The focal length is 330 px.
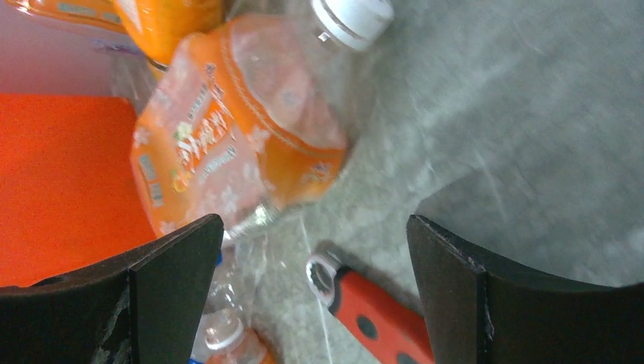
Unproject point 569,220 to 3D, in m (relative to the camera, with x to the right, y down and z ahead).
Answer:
(0.082, 0.013, 0.110)

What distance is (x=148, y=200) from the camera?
0.216 meters

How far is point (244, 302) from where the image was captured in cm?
30.4

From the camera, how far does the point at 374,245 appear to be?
0.576ft

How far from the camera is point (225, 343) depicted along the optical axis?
0.837ft

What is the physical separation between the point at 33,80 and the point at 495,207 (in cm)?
53.3

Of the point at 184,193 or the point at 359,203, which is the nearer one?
the point at 359,203

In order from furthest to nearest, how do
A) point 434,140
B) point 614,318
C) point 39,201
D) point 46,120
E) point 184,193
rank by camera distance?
point 46,120 > point 39,201 > point 184,193 > point 434,140 > point 614,318

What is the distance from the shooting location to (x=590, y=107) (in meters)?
0.101

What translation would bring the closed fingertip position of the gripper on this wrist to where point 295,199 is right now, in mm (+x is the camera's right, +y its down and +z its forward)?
(-10, -9, 15)

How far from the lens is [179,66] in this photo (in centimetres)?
18.2

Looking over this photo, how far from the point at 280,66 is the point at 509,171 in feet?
0.342

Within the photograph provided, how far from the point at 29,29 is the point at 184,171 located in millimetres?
336

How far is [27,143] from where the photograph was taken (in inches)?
13.12

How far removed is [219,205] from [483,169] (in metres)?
0.134

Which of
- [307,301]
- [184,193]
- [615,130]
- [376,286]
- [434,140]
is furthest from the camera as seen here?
[307,301]

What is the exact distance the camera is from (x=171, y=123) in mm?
212

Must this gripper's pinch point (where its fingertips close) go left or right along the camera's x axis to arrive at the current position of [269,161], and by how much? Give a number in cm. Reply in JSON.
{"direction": "left", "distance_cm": 2.0}

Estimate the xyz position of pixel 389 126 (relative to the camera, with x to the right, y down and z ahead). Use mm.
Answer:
(29, -25, 154)

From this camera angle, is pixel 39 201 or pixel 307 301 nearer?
pixel 307 301

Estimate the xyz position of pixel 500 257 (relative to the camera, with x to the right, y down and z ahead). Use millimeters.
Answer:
(49, 22, 92)

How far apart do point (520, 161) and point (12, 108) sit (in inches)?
18.39

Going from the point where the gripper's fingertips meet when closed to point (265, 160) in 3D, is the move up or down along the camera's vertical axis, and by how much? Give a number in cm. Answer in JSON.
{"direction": "up", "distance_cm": 2.7}

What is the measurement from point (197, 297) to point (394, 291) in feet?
0.320

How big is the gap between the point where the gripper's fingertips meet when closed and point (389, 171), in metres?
0.043

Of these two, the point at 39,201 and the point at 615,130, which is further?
the point at 39,201

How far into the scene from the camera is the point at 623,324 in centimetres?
4.5
